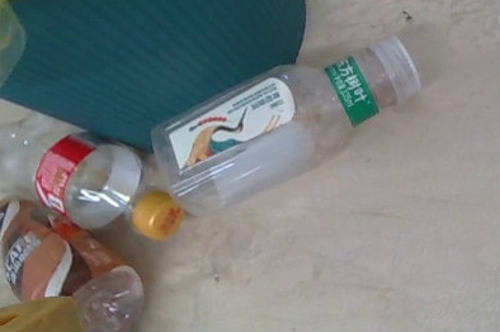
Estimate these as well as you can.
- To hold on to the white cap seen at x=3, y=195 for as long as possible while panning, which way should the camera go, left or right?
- left
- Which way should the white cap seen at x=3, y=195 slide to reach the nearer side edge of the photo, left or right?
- left
